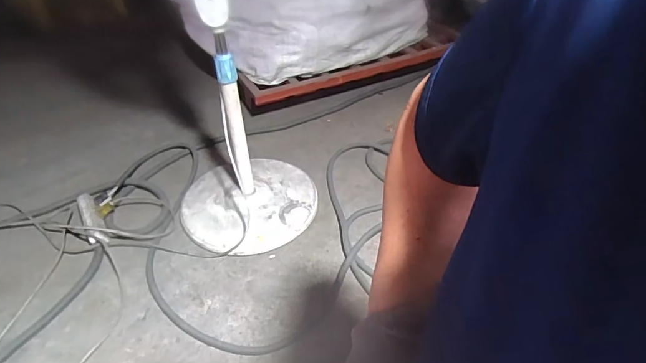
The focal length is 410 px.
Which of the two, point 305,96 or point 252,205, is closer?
point 252,205

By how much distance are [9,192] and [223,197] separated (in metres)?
0.62

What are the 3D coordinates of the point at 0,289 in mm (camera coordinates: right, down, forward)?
(-726, 244, 907)

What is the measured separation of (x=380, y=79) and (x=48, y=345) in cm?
122.6

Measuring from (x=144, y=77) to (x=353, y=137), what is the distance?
34.56 inches

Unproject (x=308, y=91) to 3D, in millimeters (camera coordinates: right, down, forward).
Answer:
(-49, -310, 1397)

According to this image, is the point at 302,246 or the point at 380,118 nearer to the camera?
the point at 302,246

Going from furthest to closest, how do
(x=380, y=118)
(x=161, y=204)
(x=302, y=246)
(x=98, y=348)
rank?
(x=380, y=118), (x=161, y=204), (x=302, y=246), (x=98, y=348)

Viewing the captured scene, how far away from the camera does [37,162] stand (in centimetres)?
124.6

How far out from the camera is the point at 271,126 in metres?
1.37

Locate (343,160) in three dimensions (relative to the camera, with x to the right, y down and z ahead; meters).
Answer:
(0.064, -0.064, 1.269)

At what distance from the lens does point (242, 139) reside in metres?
1.00

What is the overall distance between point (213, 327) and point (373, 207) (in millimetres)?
497

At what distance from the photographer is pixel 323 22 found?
1255 millimetres

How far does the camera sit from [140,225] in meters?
1.06

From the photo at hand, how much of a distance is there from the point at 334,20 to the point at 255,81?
0.34 metres

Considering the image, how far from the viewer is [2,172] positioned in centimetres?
119.8

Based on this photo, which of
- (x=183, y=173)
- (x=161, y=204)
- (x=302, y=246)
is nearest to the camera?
(x=302, y=246)

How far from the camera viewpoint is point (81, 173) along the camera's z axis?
47.80 inches

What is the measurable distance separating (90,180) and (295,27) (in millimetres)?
769

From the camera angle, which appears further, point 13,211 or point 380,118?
point 380,118

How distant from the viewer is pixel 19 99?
1438 millimetres

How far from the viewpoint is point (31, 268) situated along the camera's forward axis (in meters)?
0.96
